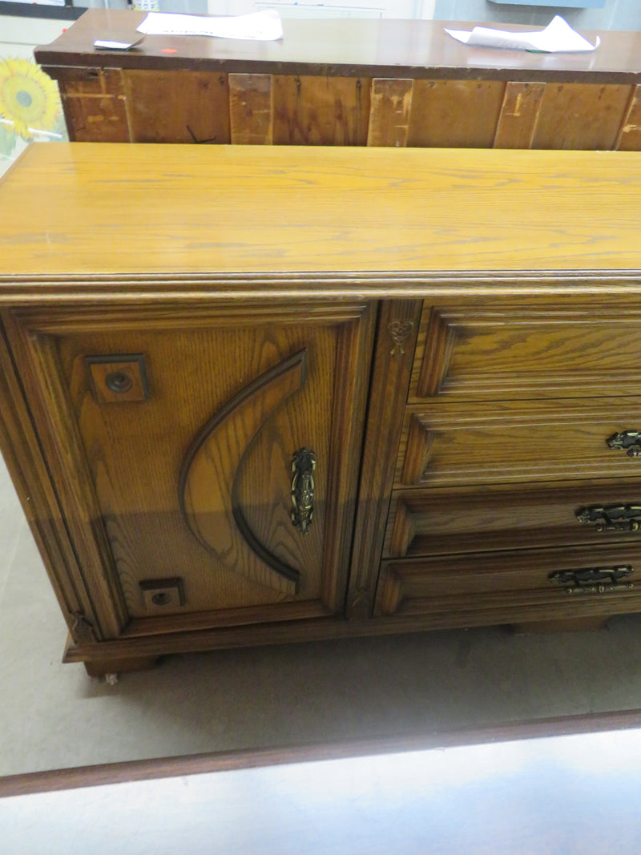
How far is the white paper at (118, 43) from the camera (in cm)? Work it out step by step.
Edge pixels: (93, 46), (142, 42)
True size ≈ 7.5 cm
Size in pixels = √((142 − 93)² + (46 − 42)²) = 49 px
Focal length ≈ 600 px
Distance from the camera = focal length × true size ÷ size in pixels = 600 × 7.5 ÷ 49 = 91.8 cm
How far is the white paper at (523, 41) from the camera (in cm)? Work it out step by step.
Edge pixels: (451, 37), (599, 37)
True size ≈ 27.8 cm
Size in pixels = 599 − 451 = 148 px
Distance from the camera = focal length × true size ÷ size in pixels = 600 × 27.8 ÷ 148 = 112.7 cm
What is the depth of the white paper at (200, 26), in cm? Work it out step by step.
Edge pixels: (137, 26), (282, 26)
True size ≈ 26.4 cm
Size in pixels = 282 − 137 = 145 px
Distance from the camera = focal length × true size ÷ size in pixels = 600 × 26.4 ÷ 145 = 109.2 cm
